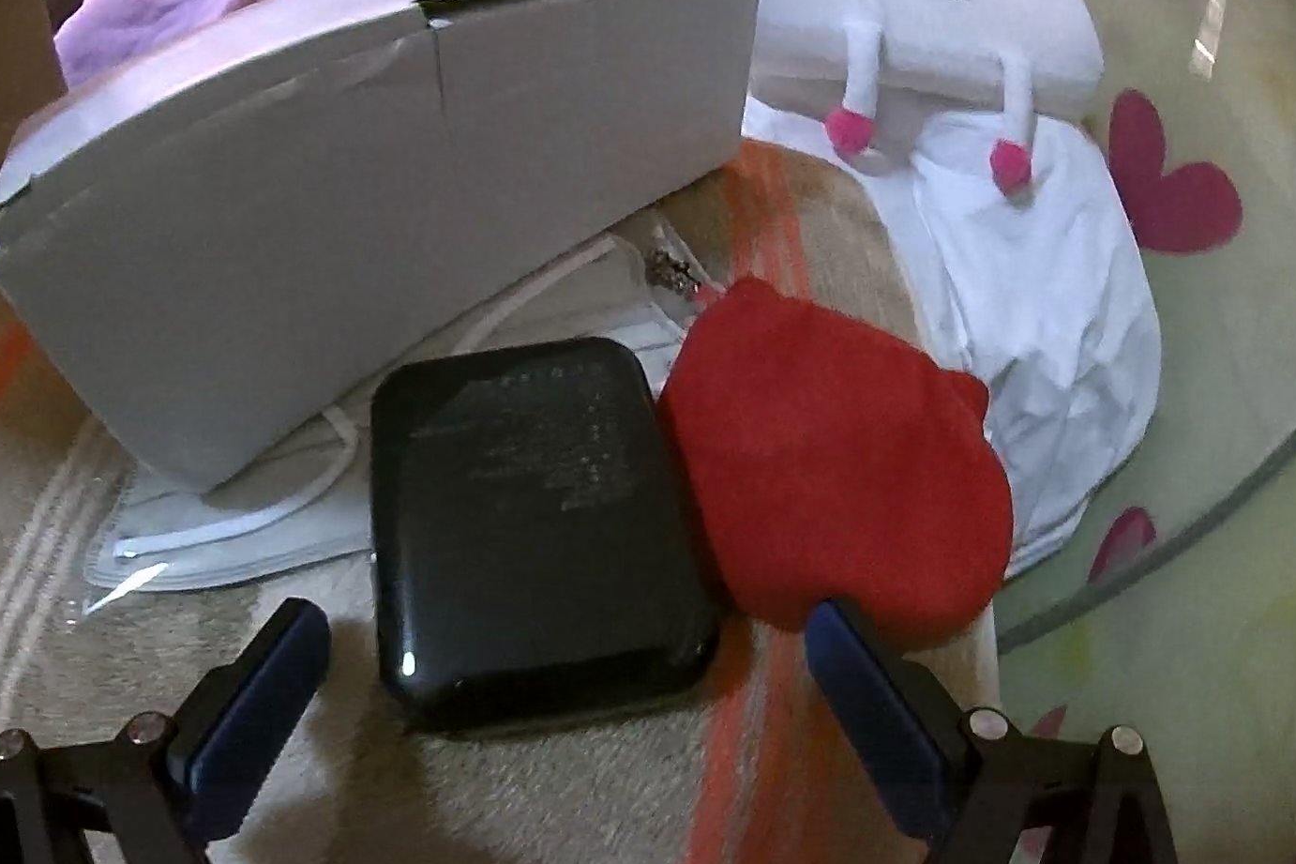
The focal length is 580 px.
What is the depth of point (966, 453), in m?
0.124
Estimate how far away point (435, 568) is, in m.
0.103
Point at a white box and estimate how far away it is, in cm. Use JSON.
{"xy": [236, 224], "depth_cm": 9.4}
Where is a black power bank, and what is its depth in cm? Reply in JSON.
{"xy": [538, 575], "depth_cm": 10.4}
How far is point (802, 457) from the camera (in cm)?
12.7
